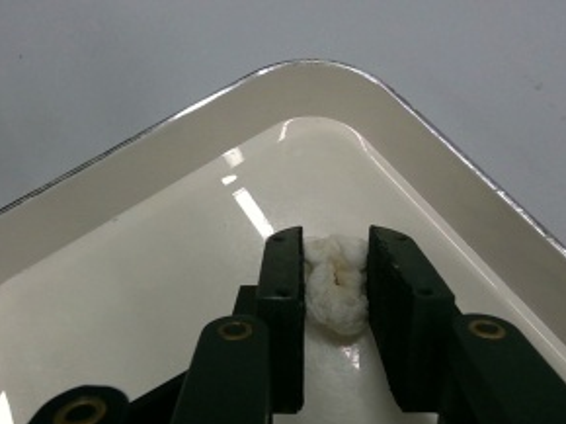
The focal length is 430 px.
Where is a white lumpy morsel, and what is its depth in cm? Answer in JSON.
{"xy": [336, 253], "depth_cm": 8.8}
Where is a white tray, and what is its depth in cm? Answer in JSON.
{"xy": [63, 297], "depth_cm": 11.9}
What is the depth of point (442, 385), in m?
0.070
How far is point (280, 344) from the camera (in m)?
0.072
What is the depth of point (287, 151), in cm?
13.6
